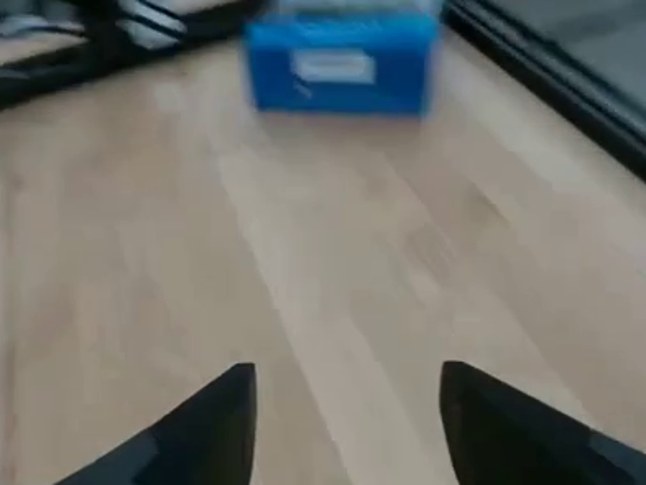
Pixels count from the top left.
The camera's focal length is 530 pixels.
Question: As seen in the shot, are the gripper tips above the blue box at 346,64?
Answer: no

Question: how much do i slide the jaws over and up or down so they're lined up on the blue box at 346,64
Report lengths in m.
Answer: right: 0.037; up: 0.079

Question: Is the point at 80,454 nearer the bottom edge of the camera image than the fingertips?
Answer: yes

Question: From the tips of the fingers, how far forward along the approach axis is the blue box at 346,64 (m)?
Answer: 0.402

